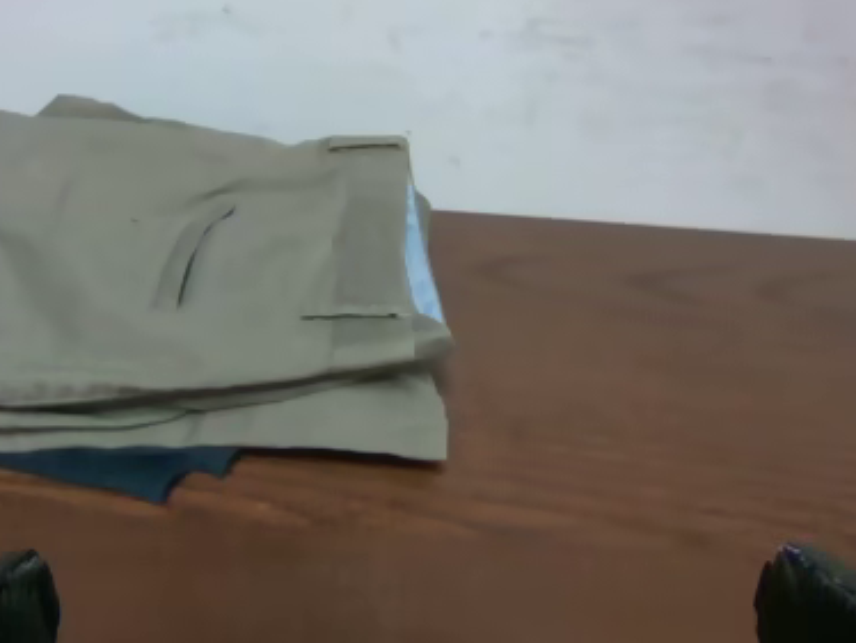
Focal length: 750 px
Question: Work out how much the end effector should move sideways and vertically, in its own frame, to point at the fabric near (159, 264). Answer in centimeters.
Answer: left: 12.1 cm and down: 6.0 cm

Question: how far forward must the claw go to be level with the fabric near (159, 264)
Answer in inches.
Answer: about 10.4 in

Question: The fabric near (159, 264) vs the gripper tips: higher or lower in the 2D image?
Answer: higher

